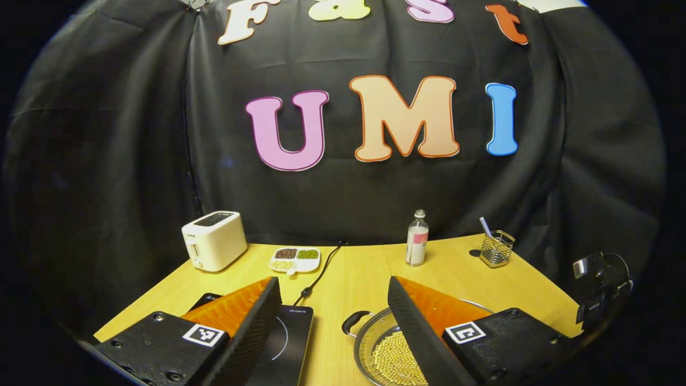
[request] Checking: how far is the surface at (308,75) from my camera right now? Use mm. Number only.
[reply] 632
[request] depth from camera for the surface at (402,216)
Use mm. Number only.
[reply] 740
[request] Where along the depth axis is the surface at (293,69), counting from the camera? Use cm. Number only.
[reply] 62.9
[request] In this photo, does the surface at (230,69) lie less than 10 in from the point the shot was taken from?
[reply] no
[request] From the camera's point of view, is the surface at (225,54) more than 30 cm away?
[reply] yes
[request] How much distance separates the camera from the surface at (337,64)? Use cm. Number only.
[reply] 60.9
